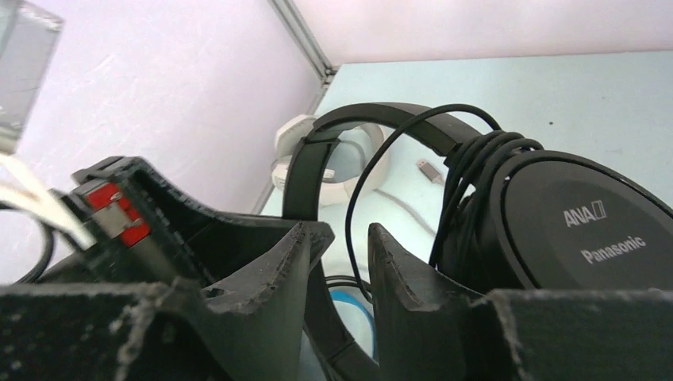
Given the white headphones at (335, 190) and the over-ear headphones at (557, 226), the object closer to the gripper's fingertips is the over-ear headphones.
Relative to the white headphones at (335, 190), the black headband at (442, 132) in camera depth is closer.
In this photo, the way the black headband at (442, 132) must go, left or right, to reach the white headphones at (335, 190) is left.
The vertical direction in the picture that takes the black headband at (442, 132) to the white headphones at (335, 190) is down.
